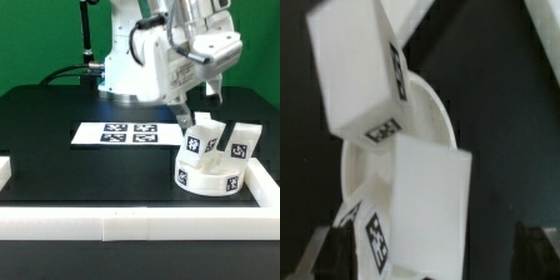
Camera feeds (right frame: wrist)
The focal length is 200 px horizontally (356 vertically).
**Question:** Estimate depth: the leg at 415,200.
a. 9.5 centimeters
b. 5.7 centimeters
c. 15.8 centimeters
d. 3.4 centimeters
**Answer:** a

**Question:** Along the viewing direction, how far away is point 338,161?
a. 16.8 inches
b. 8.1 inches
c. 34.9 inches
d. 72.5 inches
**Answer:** b

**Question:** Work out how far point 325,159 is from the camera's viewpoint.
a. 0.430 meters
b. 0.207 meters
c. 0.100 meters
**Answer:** b

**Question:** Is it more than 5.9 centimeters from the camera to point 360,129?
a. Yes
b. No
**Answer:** a

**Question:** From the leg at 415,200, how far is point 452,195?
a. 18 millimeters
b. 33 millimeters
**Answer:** a

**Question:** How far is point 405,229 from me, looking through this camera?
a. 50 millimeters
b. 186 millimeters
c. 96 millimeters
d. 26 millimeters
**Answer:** c

